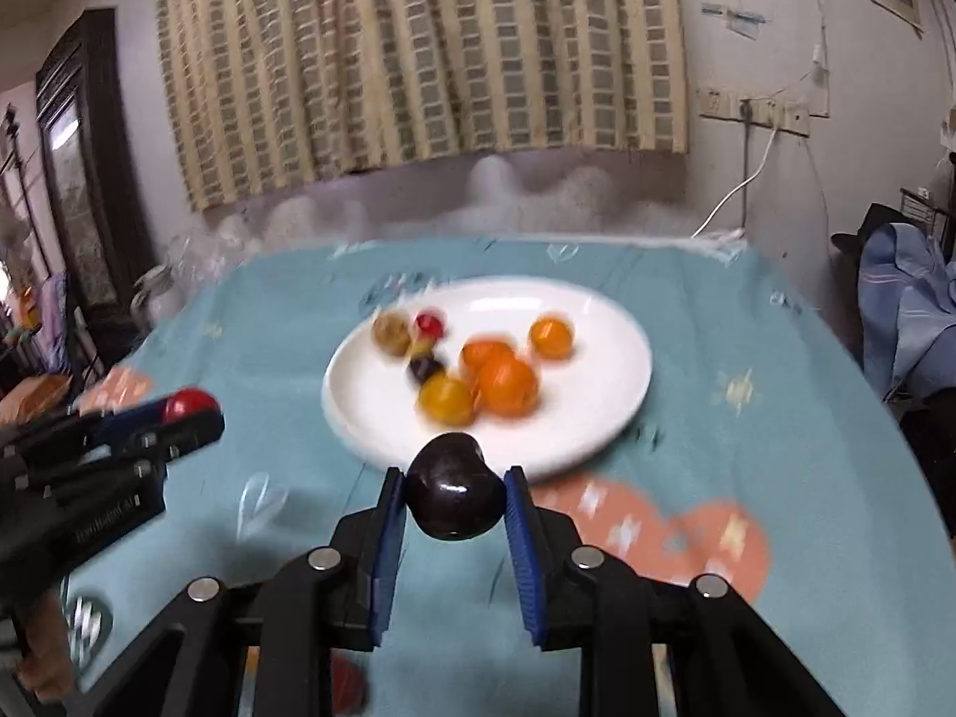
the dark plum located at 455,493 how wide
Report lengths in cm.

Approx. 2.7 centimetres

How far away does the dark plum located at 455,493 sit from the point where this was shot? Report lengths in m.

Approx. 0.116 metres

